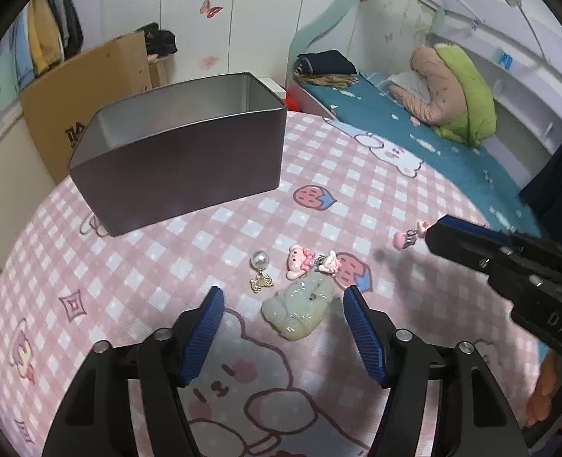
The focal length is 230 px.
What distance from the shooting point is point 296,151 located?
0.213 meters

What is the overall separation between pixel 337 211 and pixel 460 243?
9.6 centimetres

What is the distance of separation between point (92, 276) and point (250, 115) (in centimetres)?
15.2

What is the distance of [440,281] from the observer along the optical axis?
0.141m

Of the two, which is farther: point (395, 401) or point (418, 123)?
point (418, 123)

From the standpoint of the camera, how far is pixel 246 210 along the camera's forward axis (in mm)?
165

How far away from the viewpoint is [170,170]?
0.407ft

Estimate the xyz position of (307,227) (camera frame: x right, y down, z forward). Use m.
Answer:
(0.019, 0.000, 0.160)

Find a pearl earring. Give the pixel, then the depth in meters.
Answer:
(259, 269), 0.136 meters

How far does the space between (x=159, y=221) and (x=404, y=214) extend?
19.7 cm

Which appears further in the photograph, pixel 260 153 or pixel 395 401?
pixel 260 153

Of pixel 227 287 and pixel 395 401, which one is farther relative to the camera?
pixel 227 287

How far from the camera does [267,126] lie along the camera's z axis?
0.427ft

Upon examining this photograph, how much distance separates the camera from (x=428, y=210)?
18.4 centimetres

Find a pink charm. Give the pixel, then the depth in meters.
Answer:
(299,266), 0.136 meters

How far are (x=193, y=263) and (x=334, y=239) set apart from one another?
0.312 feet

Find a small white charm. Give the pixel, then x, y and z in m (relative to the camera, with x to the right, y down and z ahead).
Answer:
(328, 264), at (0.028, 0.021, 0.132)

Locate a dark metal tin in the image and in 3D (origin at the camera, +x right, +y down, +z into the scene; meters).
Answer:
[181,161], at (-0.059, -0.040, 0.124)

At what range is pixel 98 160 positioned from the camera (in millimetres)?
94

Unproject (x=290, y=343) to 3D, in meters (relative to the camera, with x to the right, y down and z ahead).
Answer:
(0.005, 0.062, 0.113)

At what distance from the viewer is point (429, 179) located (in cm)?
21.6
